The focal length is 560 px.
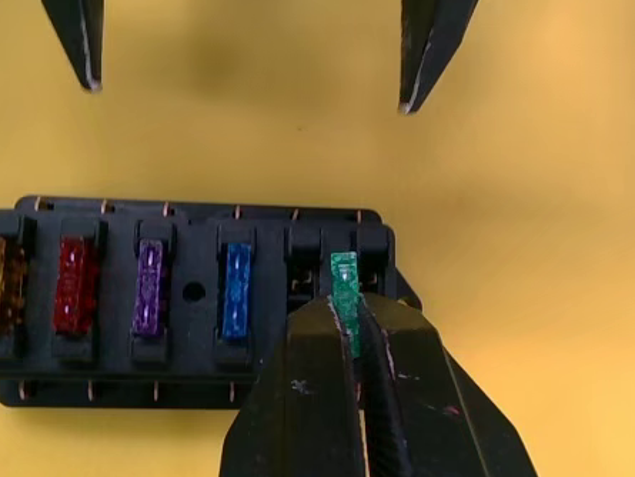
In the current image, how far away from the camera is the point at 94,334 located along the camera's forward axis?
11.6 centimetres

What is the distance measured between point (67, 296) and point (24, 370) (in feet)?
0.060

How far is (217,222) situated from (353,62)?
0.066m

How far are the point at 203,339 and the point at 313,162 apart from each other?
0.193ft

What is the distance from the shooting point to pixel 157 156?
14.6cm

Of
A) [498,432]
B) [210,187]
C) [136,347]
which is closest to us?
[498,432]

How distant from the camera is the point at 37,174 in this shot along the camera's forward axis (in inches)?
5.51

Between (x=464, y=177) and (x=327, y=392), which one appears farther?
(x=464, y=177)

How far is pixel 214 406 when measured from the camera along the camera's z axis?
0.128 metres

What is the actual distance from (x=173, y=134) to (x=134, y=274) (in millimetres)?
44

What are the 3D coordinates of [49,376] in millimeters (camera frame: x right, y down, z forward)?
(-57, 29, 116)

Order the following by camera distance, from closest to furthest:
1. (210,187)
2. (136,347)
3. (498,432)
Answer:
(498,432)
(136,347)
(210,187)

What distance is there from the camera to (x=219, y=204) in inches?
5.26

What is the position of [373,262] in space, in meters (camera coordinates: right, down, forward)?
(0.013, 0.005, 0.129)

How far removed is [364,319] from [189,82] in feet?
0.307

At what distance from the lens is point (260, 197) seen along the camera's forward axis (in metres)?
0.150

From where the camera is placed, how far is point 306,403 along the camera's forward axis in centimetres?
6.5

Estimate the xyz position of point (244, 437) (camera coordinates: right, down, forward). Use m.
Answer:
(-0.008, 0.023, 0.064)

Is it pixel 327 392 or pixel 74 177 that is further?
pixel 74 177

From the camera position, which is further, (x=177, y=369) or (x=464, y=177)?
(x=464, y=177)

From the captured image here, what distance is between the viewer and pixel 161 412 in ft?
0.437

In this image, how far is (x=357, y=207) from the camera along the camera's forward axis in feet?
0.502

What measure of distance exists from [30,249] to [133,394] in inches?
1.55
